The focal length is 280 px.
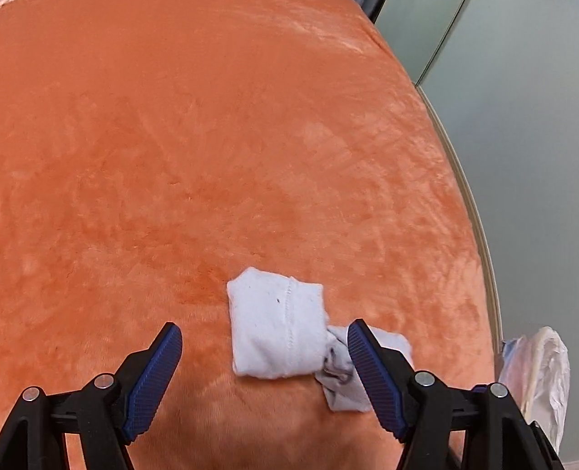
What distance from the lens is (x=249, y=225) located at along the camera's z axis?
0.20 metres

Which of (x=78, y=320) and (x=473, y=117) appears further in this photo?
(x=473, y=117)

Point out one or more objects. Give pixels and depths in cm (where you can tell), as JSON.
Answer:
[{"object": "bin", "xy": [543, 376]}, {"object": "orange blanket", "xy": [170, 158], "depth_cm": 20.8}]

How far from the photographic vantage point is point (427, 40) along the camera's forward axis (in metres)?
1.38

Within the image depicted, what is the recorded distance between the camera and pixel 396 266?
0.753 feet

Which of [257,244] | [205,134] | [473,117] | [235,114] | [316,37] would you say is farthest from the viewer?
[473,117]

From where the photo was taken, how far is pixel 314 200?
233 mm

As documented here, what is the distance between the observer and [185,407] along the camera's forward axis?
5.19 inches

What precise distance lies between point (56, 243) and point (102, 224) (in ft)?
0.13

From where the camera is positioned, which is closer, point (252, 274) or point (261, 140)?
point (252, 274)

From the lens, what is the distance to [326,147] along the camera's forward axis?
27.0cm

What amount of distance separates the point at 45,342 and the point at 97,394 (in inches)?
4.39

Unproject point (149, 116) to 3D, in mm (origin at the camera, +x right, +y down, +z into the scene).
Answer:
(-128, -113, 222)

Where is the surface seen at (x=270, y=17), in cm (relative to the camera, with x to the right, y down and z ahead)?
(-2.5, -42.6, 42.6)

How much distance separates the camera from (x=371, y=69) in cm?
42.5

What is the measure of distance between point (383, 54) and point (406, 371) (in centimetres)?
64.5

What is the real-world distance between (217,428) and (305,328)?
8.2 cm

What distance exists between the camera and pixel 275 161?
239 millimetres
